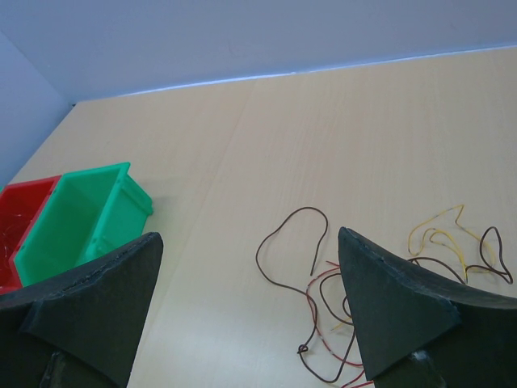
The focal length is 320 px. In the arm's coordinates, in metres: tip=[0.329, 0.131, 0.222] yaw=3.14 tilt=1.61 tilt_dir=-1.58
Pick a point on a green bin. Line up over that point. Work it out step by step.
Green bin: at (114, 216)
Spot straight below the gripper: (325, 357)
Offset right in the picture ~ -0.225 m
Offset up in the picture ~ 0.161 m
Picture right, in the arm's axes = (cos(yaw), sin(yaw)) = (cos(3.14), sin(3.14)) = (-1.000, 0.002)
Picture up, in the arm's axes = (-sin(yaw), cos(yaw)) = (-0.002, -1.000)
Move = offset right * picture right + offset up * picture up = -0.225 * (-1.000, 0.002) + 0.161 * (-0.002, -1.000) = (0.225, -0.161) m
New position = tip + move = (0.329, 0.131) + (0.225, -0.161) = (0.554, -0.030) m
Distance to move = sqrt(0.225**2 + (-0.161)**2) = 0.277 m
Lined up before moving (within 0.02 m)? 0.277 >= 0.02, so no
